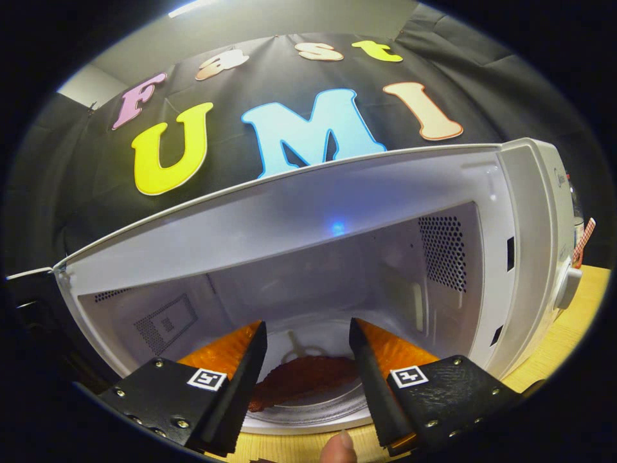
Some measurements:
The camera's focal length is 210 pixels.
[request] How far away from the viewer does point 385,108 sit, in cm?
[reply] 47.9 cm.
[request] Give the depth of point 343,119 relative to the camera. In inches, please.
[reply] 19.1 in.
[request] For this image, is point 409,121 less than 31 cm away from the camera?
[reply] Nope.
